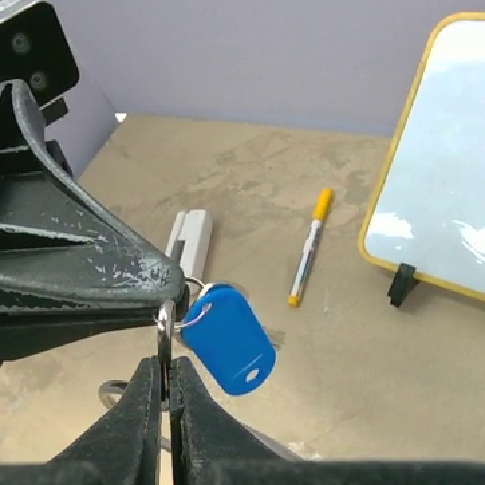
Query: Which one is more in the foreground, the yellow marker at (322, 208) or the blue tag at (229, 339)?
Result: the blue tag
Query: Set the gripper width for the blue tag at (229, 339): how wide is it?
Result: 0.021 metres
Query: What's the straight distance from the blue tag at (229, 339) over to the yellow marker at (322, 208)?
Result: 0.432 metres
